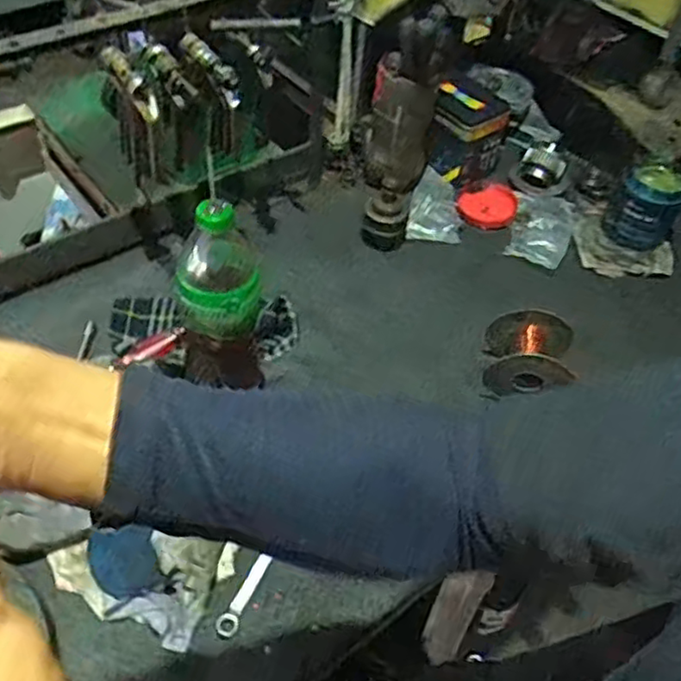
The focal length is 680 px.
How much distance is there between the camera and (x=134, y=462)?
28.7 centimetres

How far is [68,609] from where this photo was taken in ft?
2.00

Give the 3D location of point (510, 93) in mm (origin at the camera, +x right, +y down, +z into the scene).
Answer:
(269, -391, 1070)

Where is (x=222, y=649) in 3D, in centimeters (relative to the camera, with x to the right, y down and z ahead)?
(-10.7, 28.2, 61.8)

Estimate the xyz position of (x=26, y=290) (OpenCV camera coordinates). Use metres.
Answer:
(-0.416, -0.066, 0.896)

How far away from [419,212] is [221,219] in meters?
0.48

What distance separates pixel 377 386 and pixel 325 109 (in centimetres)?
61.2

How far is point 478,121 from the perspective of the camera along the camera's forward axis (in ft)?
3.36

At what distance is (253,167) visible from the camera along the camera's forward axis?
1.00 meters

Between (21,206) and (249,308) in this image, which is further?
(21,206)

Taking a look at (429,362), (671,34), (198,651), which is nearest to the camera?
(198,651)

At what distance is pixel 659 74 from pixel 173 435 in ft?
3.60

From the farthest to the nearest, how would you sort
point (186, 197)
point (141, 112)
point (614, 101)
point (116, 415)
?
1. point (614, 101)
2. point (186, 197)
3. point (141, 112)
4. point (116, 415)

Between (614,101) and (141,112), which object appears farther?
(614,101)

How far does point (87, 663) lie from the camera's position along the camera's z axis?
587 mm

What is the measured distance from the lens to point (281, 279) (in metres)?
0.90

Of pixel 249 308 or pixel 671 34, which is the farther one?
pixel 671 34

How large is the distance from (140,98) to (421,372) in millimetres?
457

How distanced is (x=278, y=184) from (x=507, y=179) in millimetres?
363

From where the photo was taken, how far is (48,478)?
27.5cm

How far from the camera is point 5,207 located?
6.251 ft

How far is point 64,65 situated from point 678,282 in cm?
105.4

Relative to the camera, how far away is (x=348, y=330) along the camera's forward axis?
2.901ft
